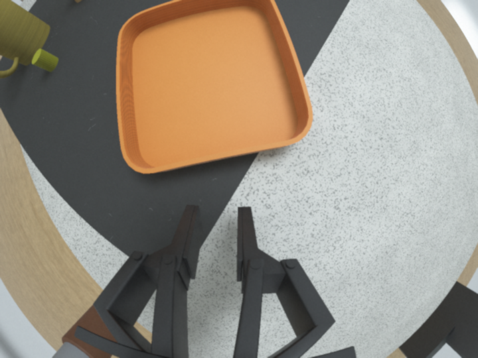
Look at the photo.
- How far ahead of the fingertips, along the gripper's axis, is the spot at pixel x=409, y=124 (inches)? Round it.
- 2 in
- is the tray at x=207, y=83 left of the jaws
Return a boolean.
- True
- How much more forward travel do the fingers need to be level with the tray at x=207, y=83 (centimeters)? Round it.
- 6 cm
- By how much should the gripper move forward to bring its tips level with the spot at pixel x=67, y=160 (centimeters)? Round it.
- 4 cm
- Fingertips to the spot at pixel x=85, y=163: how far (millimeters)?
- 130 mm
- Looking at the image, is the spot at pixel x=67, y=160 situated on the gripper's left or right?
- Left
